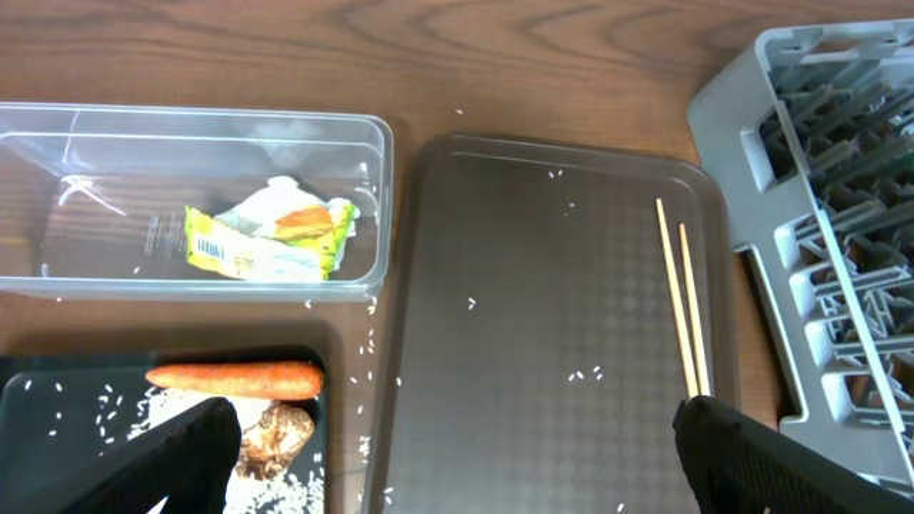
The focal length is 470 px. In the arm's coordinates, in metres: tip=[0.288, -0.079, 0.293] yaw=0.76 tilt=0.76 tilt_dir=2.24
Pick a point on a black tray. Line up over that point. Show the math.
Black tray: pixel (57, 393)
Going straight down, the gripper lands at: (425, 405)
Offset right in the image: about -0.288 m
Offset up in the image: about 0.006 m
Image right, in the arm's axes = (cos(yaw), sin(yaw)) = (cos(0.76), sin(0.76)) = (0.725, 0.689)
Image up, in the arm's axes = (-sin(yaw), cos(yaw)) = (-0.689, 0.725)
Move = offset right * image right + offset up * image up = -0.288 * (0.725, 0.689) + 0.006 * (-0.689, 0.725) = (-0.213, -0.194) m
Target = tip + move = (0.288, -0.079) + (-0.213, -0.194) = (0.075, -0.273) m
Length of the move = sqrt((-0.213)^2 + (-0.194)^2) = 0.288 m
Lined up to begin with (within 0.02 m)? 0.288 >= 0.02, so no
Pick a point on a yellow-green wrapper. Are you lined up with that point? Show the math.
Yellow-green wrapper: pixel (269, 246)
Going straight down, the gripper lands at: (425, 405)
Offset right in the image: about -0.124 m
Offset up in the image: about 0.116 m
Image right, in the arm's axes = (cos(yaw), sin(yaw)) = (cos(0.76), sin(0.76)) = (0.725, 0.689)
Image up, in the arm's axes = (-sin(yaw), cos(yaw)) = (-0.689, 0.725)
Move = offset right * image right + offset up * image up = -0.124 * (0.725, 0.689) + 0.116 * (-0.689, 0.725) = (-0.170, -0.001) m
Target = tip + move = (0.288, -0.079) + (-0.170, -0.001) = (0.118, -0.080) m
Length of the move = sqrt((-0.170)^2 + (-0.001)^2) = 0.170 m
Lined up (within 0.02 m)? 0.170 >= 0.02, so no
